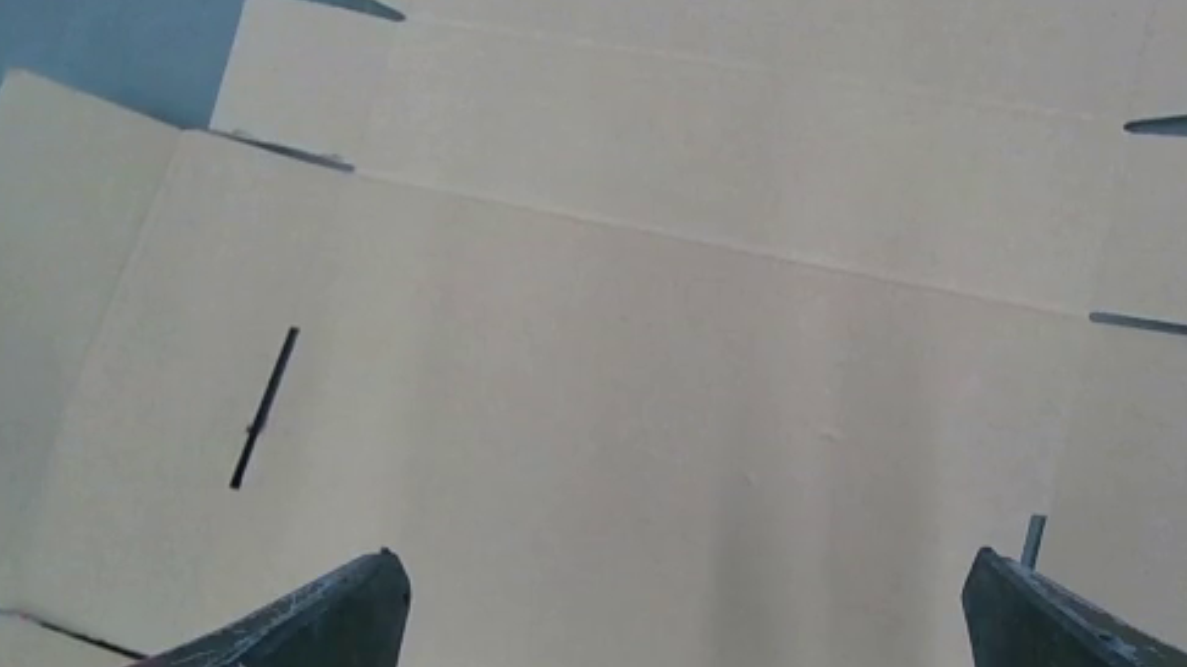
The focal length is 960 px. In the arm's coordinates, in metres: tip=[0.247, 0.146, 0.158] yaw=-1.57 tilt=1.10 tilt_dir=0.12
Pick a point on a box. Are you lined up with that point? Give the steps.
Box: at (733, 291)
Where the gripper would land if lowered vertically: (800, 614)
Offset right in the image ≈ -0.020 m
Offset up in the image ≈ 0.102 m
Image right, in the arm's axes = (cos(yaw), sin(yaw)) = (cos(-1.57), sin(-1.57)) = (0.001, -1.000)
Image up, in the arm's axes = (-sin(yaw), cos(yaw)) = (1.000, 0.001)
Move = offset right · image right + offset up · image up = -0.020 · (0.001, -1.000) + 0.102 · (1.000, 0.001) = (0.102, 0.020) m
Target = tip + move = (0.247, 0.146) + (0.102, 0.020) = (0.349, 0.166) m
Distance to move = √(0.102² + 0.020²) = 0.104 m
Lined up (within 0.02 m)? 0.104 ≥ 0.02, so no
